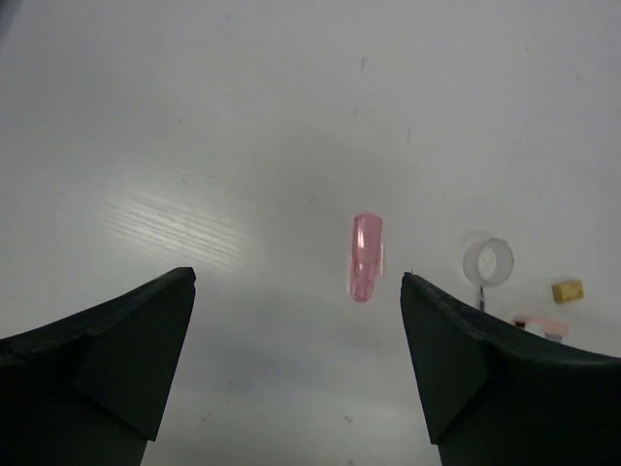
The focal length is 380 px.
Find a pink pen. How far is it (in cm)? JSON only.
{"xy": [367, 248], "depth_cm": 36.6}
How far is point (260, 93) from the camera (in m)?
0.357
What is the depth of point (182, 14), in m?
0.341
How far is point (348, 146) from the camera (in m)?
0.379
